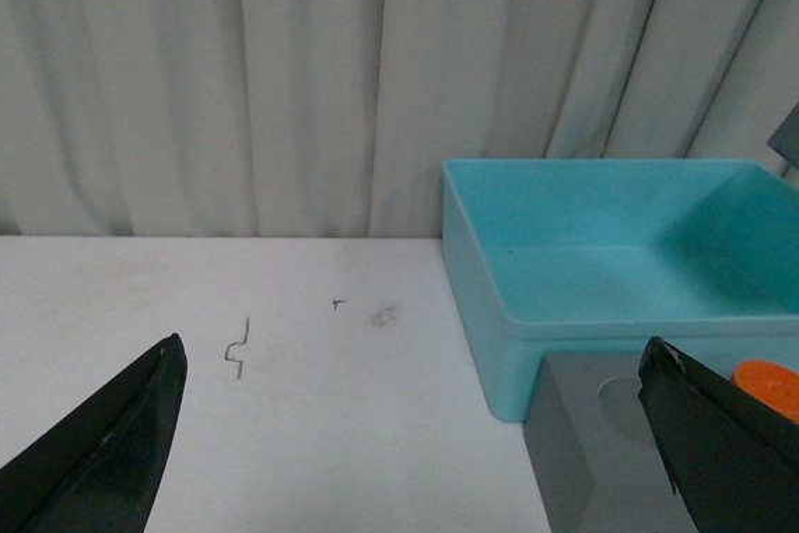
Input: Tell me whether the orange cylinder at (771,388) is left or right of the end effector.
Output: Looks like right.
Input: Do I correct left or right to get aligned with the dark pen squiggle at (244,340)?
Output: Left, judging by the image.
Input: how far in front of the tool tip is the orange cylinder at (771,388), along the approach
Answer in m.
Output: 0.156 m or so.
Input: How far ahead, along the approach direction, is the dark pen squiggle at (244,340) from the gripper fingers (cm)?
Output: 28.0 cm ahead.
